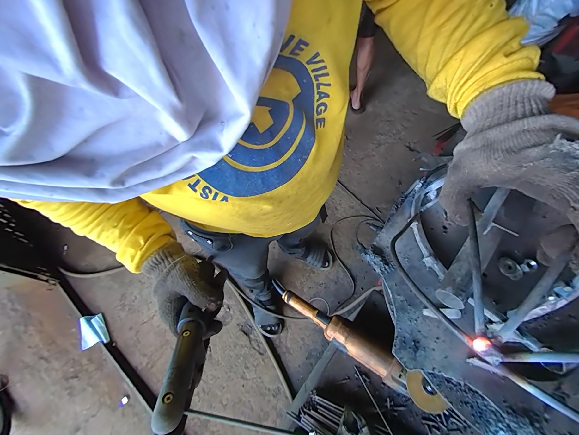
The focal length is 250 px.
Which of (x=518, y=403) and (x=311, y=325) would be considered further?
(x=311, y=325)

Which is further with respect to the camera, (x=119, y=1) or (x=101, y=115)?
(x=101, y=115)

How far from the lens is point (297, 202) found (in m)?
0.307

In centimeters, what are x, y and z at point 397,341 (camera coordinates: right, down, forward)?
(13.4, 15.3, 30.4)

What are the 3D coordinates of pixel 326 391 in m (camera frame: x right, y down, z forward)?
(0.081, 0.381, 0.541)

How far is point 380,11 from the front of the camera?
11.03 inches

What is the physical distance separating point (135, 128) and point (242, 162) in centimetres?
9.7

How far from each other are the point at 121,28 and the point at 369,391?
26.85 inches

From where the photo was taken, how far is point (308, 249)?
118.2 centimetres

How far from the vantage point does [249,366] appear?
1.013 m

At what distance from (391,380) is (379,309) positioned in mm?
162

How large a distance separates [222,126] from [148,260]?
0.818ft

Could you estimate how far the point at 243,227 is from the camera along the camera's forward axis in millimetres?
336

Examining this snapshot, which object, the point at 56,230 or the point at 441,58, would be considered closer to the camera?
the point at 441,58

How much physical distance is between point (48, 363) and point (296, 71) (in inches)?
57.94

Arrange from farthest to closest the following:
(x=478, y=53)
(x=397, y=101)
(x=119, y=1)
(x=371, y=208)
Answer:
(x=397, y=101), (x=371, y=208), (x=478, y=53), (x=119, y=1)

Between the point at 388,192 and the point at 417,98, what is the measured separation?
0.798 metres

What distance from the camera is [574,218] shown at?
0.532 ft

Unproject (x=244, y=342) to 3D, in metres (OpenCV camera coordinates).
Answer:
(-0.194, 0.537, 1.062)

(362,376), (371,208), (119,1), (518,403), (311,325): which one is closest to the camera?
(119,1)

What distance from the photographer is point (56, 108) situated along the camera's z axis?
148 millimetres

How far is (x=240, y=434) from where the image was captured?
0.905 metres

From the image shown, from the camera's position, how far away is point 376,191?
1.397 metres
